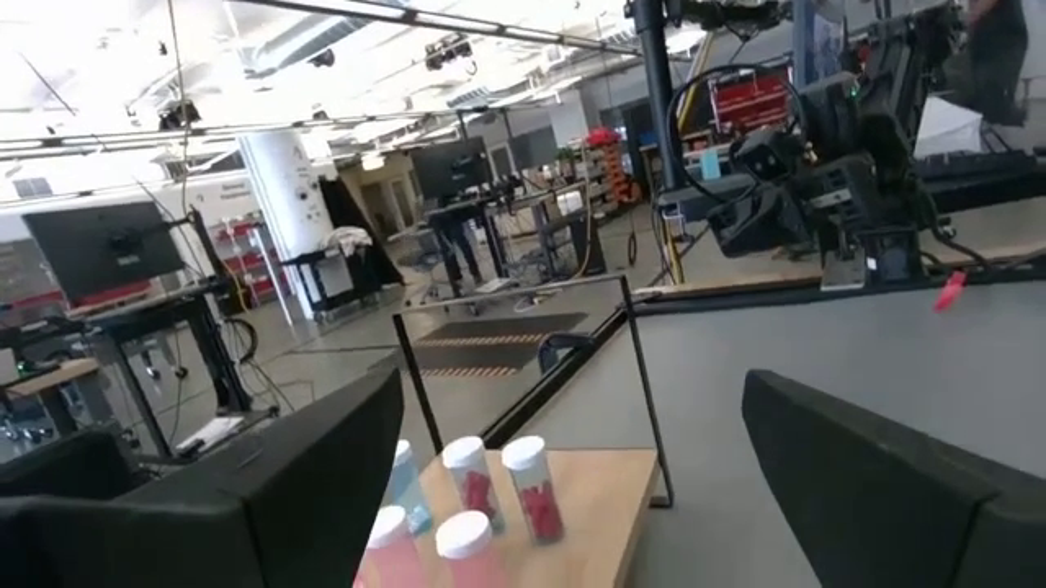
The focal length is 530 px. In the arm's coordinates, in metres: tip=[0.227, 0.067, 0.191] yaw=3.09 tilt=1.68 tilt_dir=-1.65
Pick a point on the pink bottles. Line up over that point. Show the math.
Pink bottles: pixel (471, 561)
Where the gripper would land: below the image
Error right in the image ≈ -0.072 m
Error up in the image ≈ 0.112 m
Image right, in the arm's axes = (cos(yaw), sin(yaw)) = (cos(3.09), sin(3.09)) = (-0.999, 0.052)
Image up, in the arm's axes = (-sin(yaw), cos(yaw)) = (-0.052, -0.999)
Move = error right · image right + error up · image up = -0.072 · (-0.999, 0.052) + 0.112 · (-0.052, -0.999) = (0.066, -0.116) m
New position = tip + move = (0.227, 0.067) + (0.066, -0.116) = (0.293, -0.049) m
Length of the move = √(0.066² + (-0.116)²) = 0.133 m
Lined up to begin with (within 0.02 m)? 0.133 ≥ 0.02, so no
